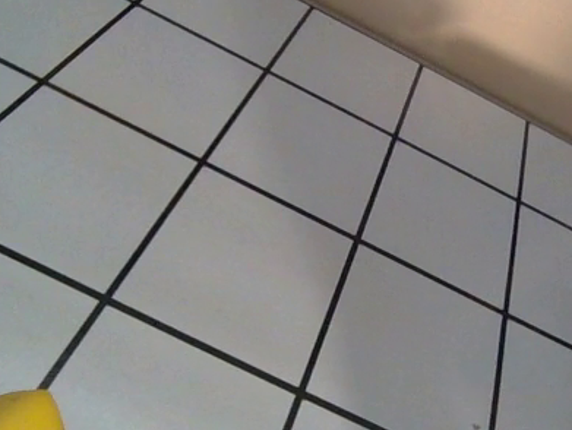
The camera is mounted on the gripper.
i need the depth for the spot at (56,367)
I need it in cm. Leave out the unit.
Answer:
24.8
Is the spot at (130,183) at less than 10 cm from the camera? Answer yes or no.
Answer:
no
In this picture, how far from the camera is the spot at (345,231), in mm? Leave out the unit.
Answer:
337
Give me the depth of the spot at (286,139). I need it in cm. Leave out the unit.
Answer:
36.6
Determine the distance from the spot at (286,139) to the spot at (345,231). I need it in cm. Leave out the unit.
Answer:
7.3
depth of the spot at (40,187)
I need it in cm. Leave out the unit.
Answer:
29.6
